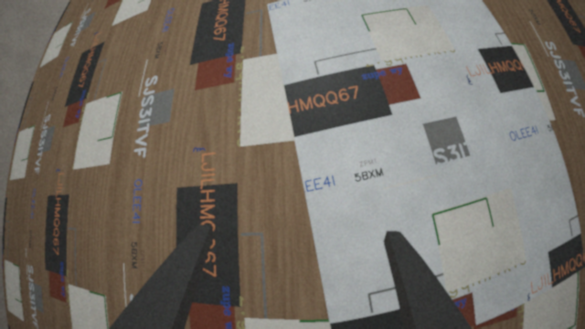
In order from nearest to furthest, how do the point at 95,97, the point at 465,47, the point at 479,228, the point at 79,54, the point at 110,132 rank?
the point at 479,228 < the point at 465,47 < the point at 110,132 < the point at 95,97 < the point at 79,54

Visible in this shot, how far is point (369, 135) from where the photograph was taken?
0.596ft

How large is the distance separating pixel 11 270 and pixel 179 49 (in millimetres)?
383

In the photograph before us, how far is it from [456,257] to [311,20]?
215mm

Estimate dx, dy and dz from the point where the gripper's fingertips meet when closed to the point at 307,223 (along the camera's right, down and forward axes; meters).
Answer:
(0.007, 0.010, 0.069)

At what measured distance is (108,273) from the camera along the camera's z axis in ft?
0.629

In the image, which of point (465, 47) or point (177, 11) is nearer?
point (465, 47)

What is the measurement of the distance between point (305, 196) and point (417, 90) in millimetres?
111

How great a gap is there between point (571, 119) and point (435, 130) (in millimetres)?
146

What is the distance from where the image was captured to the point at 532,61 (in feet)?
0.559

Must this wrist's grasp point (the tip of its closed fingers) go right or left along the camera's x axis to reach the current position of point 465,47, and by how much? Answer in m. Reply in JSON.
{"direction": "right", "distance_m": 0.141}

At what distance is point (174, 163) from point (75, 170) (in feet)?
0.448

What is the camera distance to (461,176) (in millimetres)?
162

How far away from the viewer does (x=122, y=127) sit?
0.745 feet

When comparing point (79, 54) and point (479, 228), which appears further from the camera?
point (79, 54)

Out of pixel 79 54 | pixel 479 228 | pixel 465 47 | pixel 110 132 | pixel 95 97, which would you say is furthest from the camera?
pixel 79 54

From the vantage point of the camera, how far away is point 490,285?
13.9 centimetres

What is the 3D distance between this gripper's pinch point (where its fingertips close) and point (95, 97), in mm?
284

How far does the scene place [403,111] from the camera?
181 mm

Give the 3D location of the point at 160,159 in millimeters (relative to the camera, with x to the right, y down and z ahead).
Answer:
(-108, -4, 209)

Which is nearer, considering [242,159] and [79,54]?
[242,159]

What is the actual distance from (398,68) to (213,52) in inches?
6.22

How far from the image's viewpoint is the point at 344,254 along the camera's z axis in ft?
0.541

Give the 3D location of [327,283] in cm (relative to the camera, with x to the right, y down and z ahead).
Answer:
(2.2, 7.5, 16.2)

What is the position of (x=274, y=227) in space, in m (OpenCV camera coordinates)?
(-0.012, 0.041, 0.178)

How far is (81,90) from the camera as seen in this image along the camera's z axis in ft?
0.855
